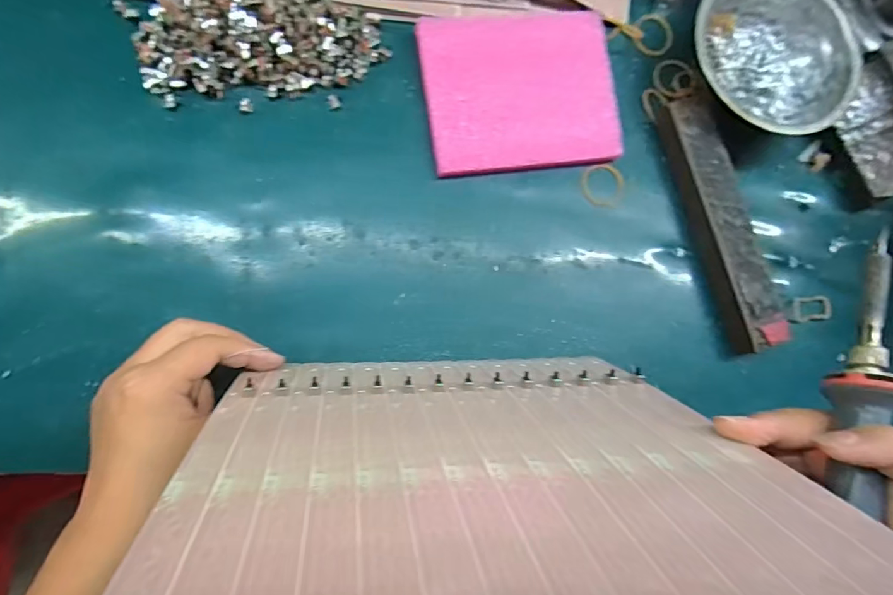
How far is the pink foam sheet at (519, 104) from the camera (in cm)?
34.6
